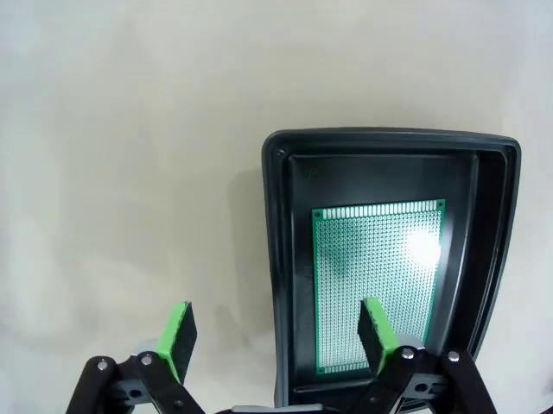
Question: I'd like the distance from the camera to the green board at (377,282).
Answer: Depth: 0.179 metres.

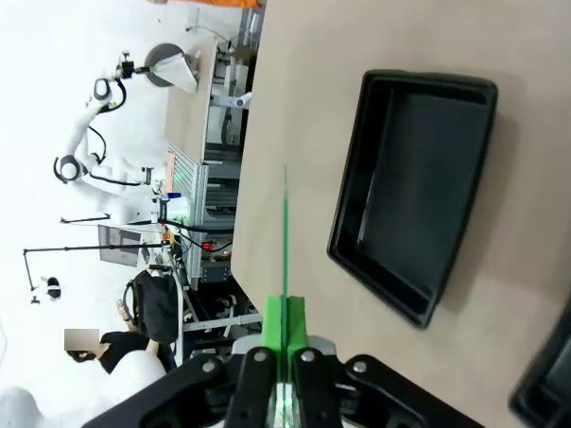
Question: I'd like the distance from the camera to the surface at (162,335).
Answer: Depth: 1.682 metres.

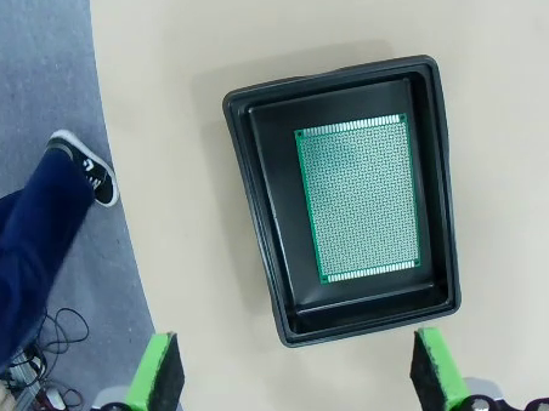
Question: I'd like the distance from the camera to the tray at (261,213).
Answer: Depth: 0.287 metres.

